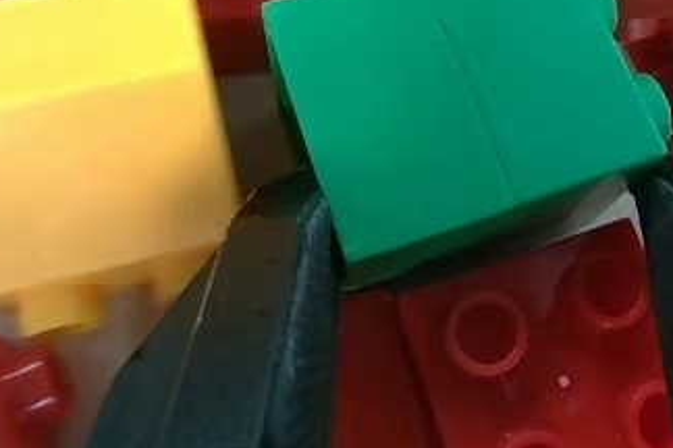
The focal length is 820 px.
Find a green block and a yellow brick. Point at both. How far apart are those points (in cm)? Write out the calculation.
Green block: pixel (458, 100), depth ≈ 8.7 cm
Yellow brick: pixel (57, 135), depth ≈ 8.3 cm
Gap across the image ≈ 4.1 cm
Depth gap = 8.7 - 8.3 = 0.4 cm
Total distance = √(gap across the image² + depth gap²) = √(4.1² + 0.4²) = 4.1 cm
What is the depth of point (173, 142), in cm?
8.9
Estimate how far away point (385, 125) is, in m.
0.085
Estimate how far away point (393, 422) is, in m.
0.094
